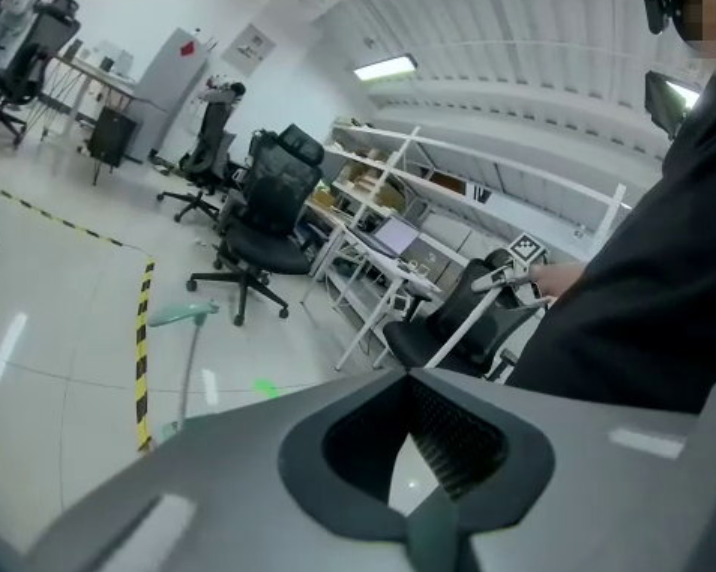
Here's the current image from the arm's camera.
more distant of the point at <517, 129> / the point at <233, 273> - the point at <517, 129>
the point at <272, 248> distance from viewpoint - 1.33 m
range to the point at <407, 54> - 1.60 m
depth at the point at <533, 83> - 1.24 m
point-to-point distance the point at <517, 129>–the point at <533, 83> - 0.59 m
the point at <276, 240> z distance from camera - 1.48 m
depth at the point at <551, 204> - 1.40 m
